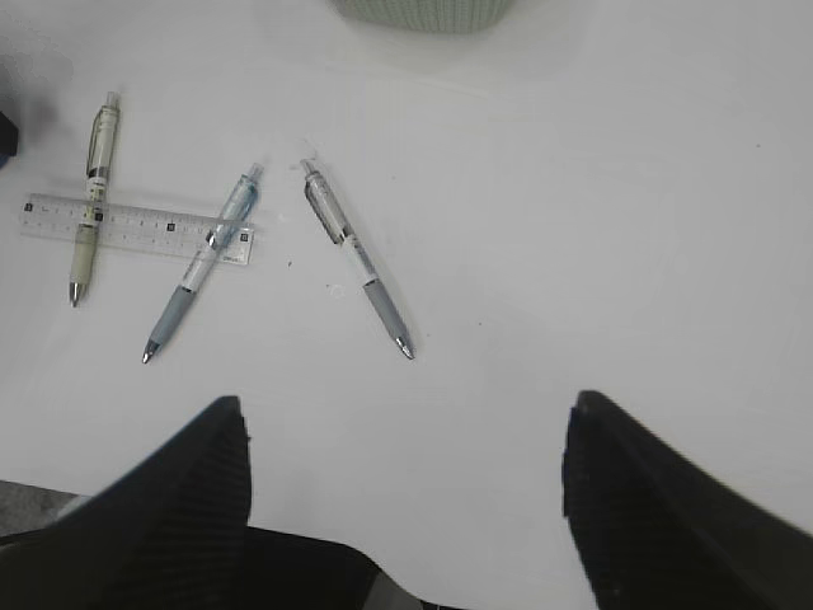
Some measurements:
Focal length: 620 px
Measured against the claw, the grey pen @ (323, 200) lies left.
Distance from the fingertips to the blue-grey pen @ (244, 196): 324 mm.
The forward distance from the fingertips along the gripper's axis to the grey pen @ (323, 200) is 295 mm.
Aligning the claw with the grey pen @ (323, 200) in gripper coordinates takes 47 mm to the left and 47 mm down.
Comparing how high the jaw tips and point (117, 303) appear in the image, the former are lower.
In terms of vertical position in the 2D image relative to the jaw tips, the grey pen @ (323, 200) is further up.
